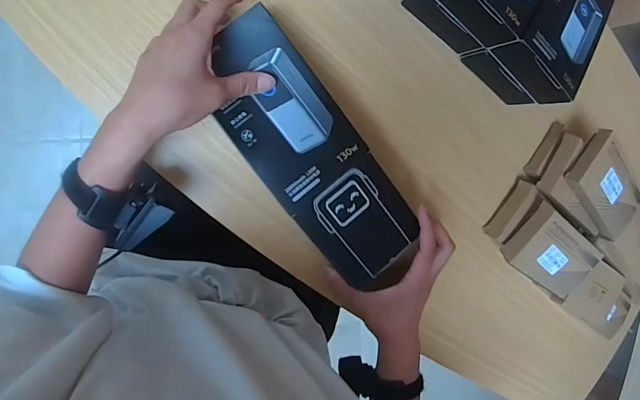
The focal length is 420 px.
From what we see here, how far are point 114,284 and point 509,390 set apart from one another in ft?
2.068

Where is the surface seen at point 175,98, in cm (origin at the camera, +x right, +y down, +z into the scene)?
(-11.3, -7.4, 29.9)

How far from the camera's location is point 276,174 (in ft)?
1.255

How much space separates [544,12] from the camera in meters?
0.361

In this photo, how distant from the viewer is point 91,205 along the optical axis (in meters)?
0.293

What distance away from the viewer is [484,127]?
0.501 metres

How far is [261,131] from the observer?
373 mm

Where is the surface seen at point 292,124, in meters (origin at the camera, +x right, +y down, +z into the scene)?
(-0.026, -0.068, 0.376)

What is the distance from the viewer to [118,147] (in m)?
0.288

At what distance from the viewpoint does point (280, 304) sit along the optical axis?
0.536 metres

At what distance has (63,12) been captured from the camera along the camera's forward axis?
0.347m

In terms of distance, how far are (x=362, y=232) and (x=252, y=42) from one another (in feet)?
0.696

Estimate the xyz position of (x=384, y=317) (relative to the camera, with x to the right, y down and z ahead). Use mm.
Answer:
(68, 132, 446)

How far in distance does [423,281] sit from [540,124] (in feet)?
0.979

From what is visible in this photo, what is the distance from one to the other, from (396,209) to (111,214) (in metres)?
0.273

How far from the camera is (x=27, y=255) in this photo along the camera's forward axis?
29.5 centimetres
